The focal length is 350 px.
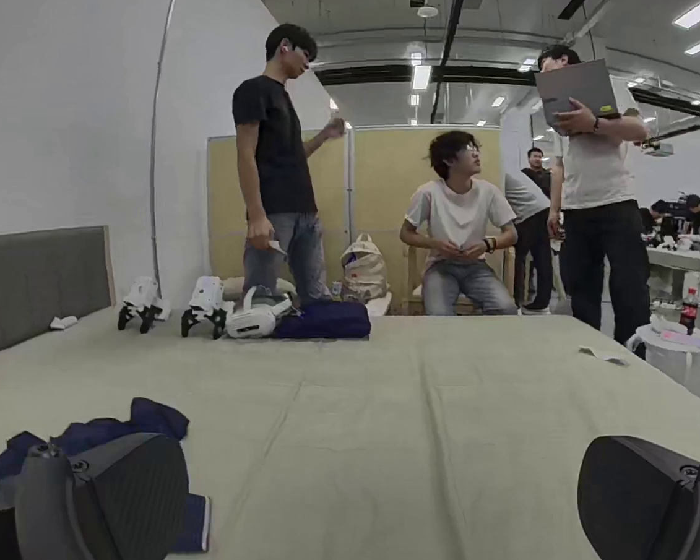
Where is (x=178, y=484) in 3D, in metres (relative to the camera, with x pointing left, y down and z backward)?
(0.052, 0.061, -0.086)

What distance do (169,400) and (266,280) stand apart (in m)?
0.714

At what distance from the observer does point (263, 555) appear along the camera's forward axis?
1.031ft

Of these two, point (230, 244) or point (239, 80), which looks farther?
point (239, 80)

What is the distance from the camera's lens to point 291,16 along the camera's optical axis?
19.139ft

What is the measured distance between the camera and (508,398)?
0.632 m

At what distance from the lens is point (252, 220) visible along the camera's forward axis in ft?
3.974

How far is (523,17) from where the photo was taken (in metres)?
5.424

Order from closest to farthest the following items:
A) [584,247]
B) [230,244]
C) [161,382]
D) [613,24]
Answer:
[161,382], [584,247], [230,244], [613,24]

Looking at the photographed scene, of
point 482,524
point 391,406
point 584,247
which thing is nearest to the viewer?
point 482,524

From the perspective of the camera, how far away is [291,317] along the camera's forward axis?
1.114m

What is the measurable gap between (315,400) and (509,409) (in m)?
0.380

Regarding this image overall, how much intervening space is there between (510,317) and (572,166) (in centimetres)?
75.4

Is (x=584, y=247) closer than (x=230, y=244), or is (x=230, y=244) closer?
(x=584, y=247)

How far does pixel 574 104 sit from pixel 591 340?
0.941 m

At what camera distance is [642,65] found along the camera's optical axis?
5017 mm

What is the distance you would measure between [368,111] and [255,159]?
650.9 centimetres

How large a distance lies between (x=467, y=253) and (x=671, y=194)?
27.627 feet

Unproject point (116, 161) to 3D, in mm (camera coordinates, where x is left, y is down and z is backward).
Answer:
(1204, -586, -1486)

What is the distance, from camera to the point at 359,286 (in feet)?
6.875

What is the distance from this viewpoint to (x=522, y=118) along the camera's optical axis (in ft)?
22.075

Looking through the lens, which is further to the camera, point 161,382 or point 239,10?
point 239,10

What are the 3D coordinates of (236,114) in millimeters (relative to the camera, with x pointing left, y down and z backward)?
(450, -634, -1225)
